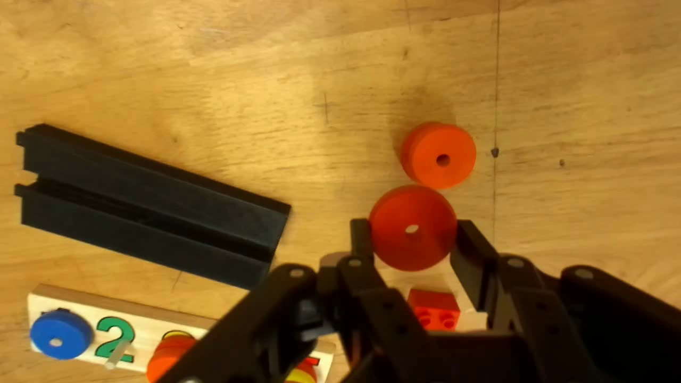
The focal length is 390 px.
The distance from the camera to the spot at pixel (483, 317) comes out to 285 mm.
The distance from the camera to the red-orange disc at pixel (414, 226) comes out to 167 mm.
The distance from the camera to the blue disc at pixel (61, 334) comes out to 262 mm.
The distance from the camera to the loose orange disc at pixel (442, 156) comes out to 213 mm.
